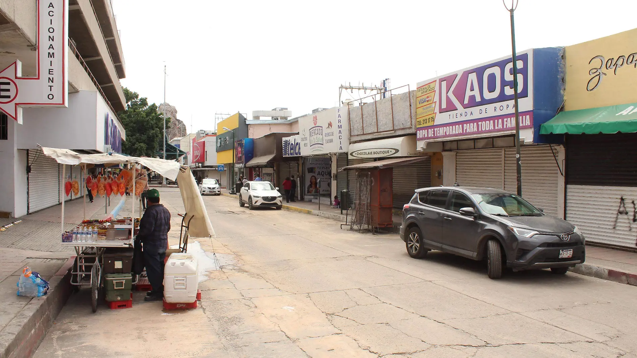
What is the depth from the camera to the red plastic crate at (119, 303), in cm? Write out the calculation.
Edges: (108, 306), (132, 296)
True size parallel to the image plane ≈ 38.8 cm
Size in pixels = √((132 - 108)² + (306 - 296)²) = 26 px
Focal length ≈ 460 px
Depth = focal length · true size / size in pixels = 460 · 38.8 / 26 = 686.5 cm
